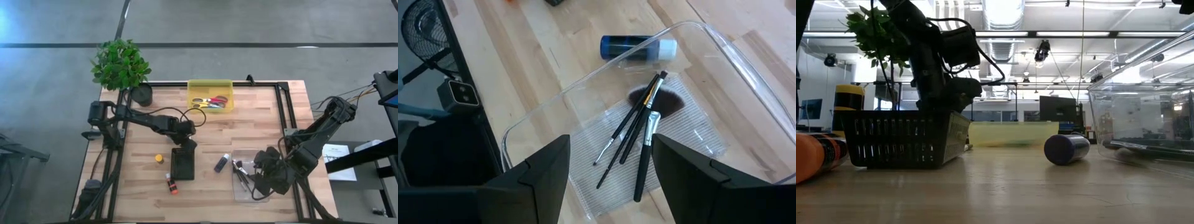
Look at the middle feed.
Operator: From the viewpoint of this shot, is the soft-headed brush at (658, 99) under 7 inches away?
A. Yes B. No
Robot: B
Operator: I need the depth offset of the surface at (568, 71) relative to the surface at (645, 135), please.
A. 3.9 inches B. 2.1 inches C. 1.2 inches D. 7.2 inches
Robot: B
Operator: What depth would a depth sensor at the camera report for the surface at (588, 15)?
A. 12.8 inches B. 22.4 inches C. 4.2 inches D. 7.3 inches
Robot: A
Operator: What's the distance to the surface at (610, 111) from the camera position?
A. 11.6 inches B. 6.7 inches
Robot: A
Operator: What is the depth value of the surface at (574, 38)?
A. 28.1 inches B. 5.8 inches C. 12.8 inches D. 2.6 inches
Robot: C
Operator: is the surface at (524, 141) more distant from the lens than the surface at (461, 27)
A. Yes B. No
Robot: B
